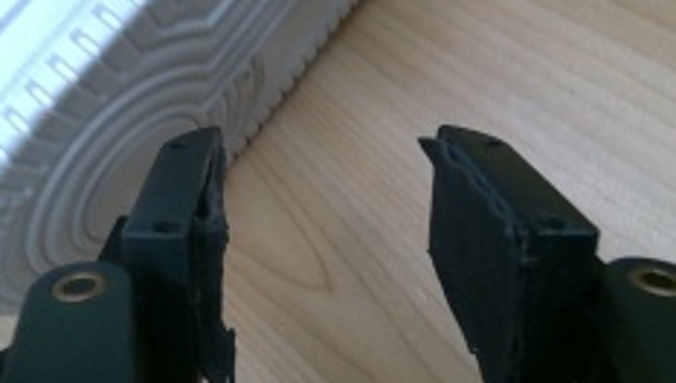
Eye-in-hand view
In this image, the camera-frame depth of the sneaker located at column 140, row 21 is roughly 97 mm.
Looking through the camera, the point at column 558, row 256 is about 72 mm away.
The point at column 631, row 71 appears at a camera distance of 176 mm.
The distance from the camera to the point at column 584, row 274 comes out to 73 mm.
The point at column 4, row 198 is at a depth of 97 mm.
